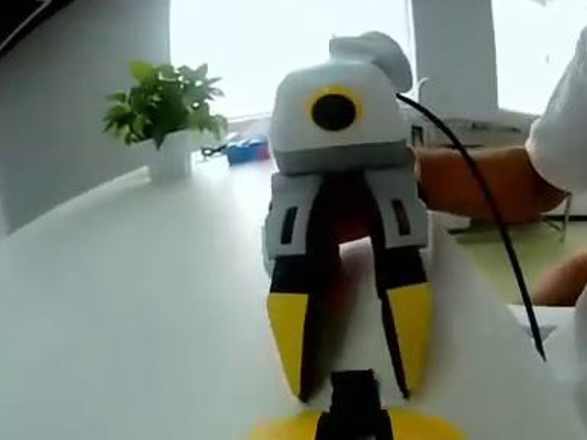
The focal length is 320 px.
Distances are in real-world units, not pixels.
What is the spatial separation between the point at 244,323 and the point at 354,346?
7.4 centimetres

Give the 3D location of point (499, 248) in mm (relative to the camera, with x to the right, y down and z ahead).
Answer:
(1218, 138, 1628)

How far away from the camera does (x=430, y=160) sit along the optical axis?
29.5cm

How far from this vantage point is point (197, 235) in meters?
0.37

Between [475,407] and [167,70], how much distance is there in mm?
1001

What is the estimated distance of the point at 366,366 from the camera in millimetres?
148

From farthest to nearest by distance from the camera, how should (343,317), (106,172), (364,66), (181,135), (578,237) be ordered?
(106,172) > (578,237) > (181,135) > (343,317) > (364,66)

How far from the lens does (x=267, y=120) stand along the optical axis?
93.4 centimetres

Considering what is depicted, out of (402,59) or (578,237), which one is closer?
(402,59)

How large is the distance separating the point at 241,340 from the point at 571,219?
277.1 centimetres

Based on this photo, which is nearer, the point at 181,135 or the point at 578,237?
the point at 181,135

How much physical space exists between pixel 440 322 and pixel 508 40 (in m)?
2.44

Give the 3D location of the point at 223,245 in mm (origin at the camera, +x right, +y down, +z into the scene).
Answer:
(-74, 25, 333)

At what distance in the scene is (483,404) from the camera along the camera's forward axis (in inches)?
4.28

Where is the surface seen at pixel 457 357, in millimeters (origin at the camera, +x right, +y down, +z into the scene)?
(85, 71, 141)

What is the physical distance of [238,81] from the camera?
2.11 metres

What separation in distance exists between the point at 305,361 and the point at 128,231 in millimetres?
404

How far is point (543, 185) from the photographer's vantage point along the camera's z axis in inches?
11.41

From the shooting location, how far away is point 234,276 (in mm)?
263

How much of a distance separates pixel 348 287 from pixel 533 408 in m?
0.15

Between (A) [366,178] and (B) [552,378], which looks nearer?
(B) [552,378]

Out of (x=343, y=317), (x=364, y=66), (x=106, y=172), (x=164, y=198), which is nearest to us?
(x=364, y=66)

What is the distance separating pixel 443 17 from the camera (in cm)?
166.1
